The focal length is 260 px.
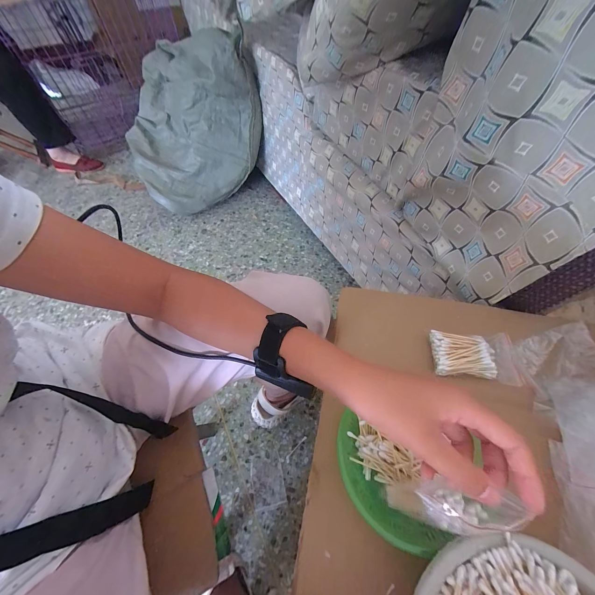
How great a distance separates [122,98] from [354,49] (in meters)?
1.814

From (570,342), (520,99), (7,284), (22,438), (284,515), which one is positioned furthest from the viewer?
(284,515)

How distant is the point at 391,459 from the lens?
28.8cm

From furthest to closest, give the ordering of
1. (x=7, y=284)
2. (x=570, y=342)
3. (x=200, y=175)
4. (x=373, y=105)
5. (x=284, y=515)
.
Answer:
1. (x=200, y=175)
2. (x=284, y=515)
3. (x=373, y=105)
4. (x=570, y=342)
5. (x=7, y=284)

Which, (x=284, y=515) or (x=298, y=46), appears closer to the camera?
(x=284, y=515)

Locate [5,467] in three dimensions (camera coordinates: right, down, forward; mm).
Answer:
(-279, 163, 249)

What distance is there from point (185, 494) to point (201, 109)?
4.023 feet

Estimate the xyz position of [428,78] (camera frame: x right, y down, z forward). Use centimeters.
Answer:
(22.1, -36.9, 43.9)

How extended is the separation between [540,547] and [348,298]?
350 mm

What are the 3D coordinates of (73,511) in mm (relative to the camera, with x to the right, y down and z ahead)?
(-242, 230, 281)

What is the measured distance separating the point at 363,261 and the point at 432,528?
66.6 centimetres

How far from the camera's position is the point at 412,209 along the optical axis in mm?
555

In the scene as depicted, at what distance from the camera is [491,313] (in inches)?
15.93

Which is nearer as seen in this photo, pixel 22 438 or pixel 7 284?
pixel 7 284

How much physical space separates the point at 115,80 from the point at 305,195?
156.2 cm

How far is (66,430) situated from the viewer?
29.4 centimetres

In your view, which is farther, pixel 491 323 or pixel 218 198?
pixel 218 198

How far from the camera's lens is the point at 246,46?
86.9 cm

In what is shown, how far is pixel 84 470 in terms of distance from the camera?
29.4cm

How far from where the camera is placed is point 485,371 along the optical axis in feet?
1.135

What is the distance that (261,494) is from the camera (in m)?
0.659

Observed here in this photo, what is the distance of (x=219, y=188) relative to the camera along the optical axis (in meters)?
1.179

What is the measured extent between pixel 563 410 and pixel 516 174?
30.3 centimetres
